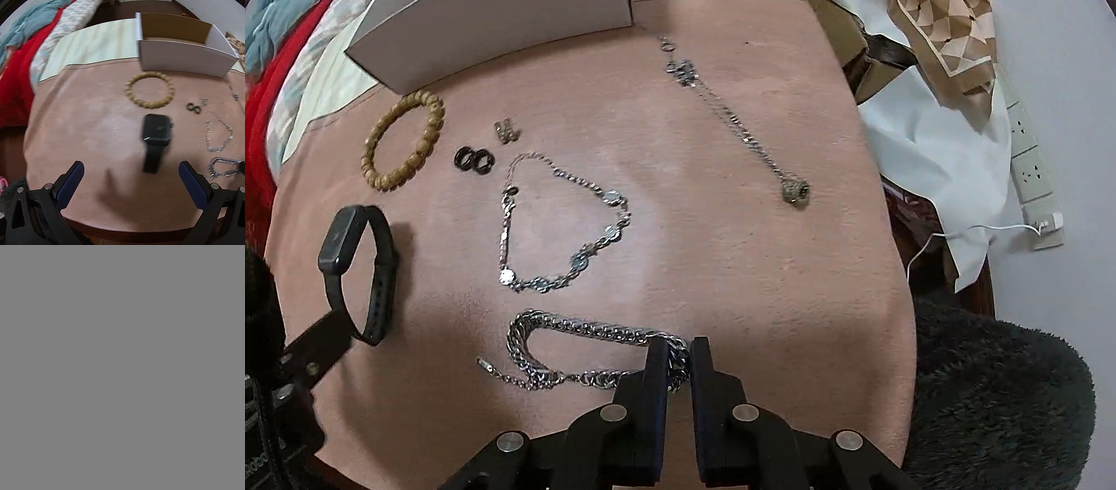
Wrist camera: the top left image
Query: Is the smartwatch located at (156, 132) less than 3 in out from the lens?
Result: no
Query: What's the z-distance of point (174, 79) from the camera? (Unit: inches)
Result: 7.1 in
Query: At what distance from the camera does the open white box located at (183, 55) appear? (Unit: inches)
Result: 5.5 in
Query: Point (45, 132) — depth? (Unit: inches)
Result: 7.9 in
